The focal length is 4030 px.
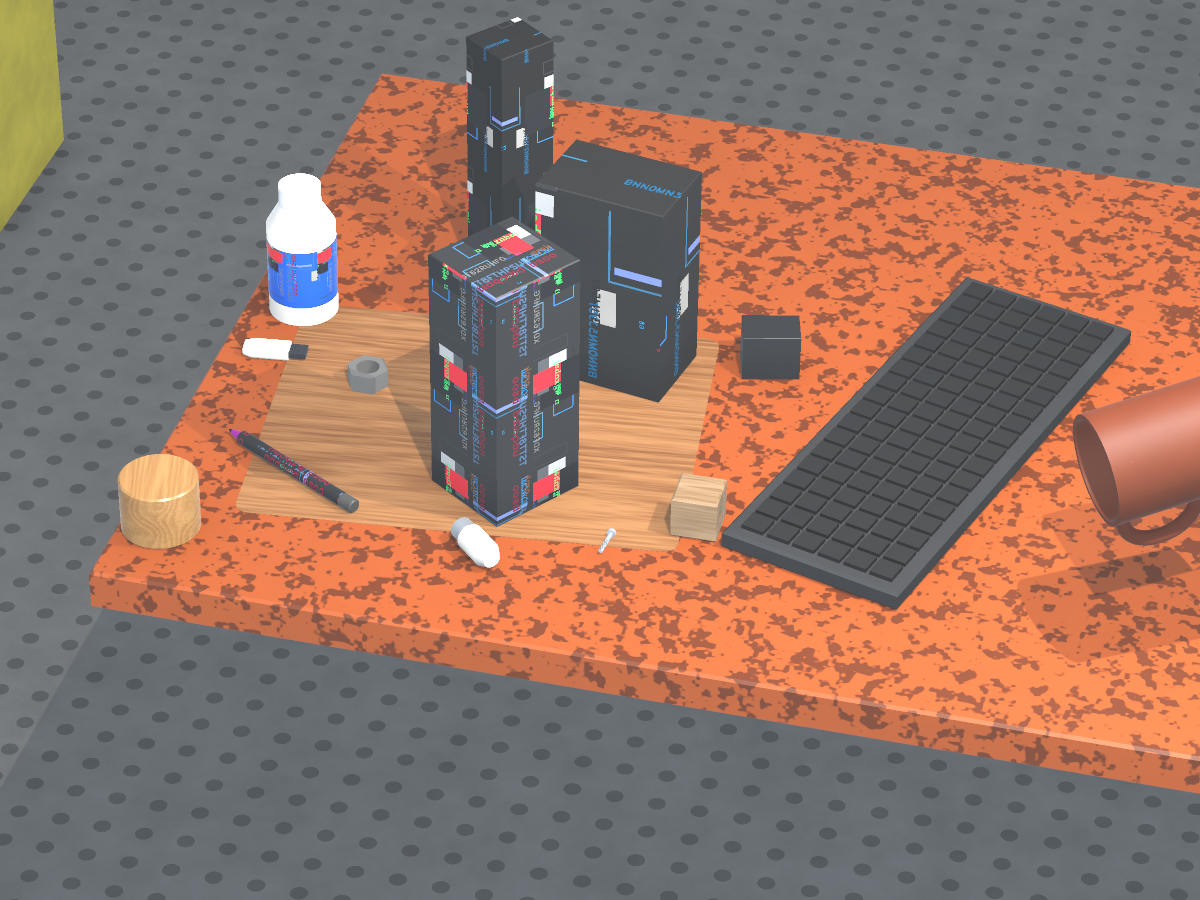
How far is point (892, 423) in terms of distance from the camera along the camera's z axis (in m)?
2.74

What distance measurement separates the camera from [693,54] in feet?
14.94

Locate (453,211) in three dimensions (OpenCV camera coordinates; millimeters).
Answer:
(-108, -177, 2985)

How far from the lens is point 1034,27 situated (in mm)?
4610

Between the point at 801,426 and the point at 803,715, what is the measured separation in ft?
0.94

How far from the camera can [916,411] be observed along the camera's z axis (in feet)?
9.04

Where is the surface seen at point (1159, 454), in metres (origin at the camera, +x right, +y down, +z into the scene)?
(0.344, 0.003, 2.481)

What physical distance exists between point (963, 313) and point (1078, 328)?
8.2cm

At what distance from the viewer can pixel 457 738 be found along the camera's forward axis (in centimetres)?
358.0

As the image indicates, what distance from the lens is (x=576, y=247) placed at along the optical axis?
9.008 ft

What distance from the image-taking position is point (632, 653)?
2.57 m

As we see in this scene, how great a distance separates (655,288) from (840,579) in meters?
0.26

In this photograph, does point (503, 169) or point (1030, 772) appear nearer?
point (503, 169)

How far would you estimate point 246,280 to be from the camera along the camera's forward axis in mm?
4170

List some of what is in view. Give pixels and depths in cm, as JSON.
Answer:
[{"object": "plug", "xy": [475, 542], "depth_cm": 263.0}, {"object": "box", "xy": [504, 370], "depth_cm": 260.2}]

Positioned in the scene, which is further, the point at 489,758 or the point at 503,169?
the point at 489,758

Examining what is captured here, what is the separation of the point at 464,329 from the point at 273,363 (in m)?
0.26

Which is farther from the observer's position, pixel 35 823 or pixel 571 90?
pixel 571 90
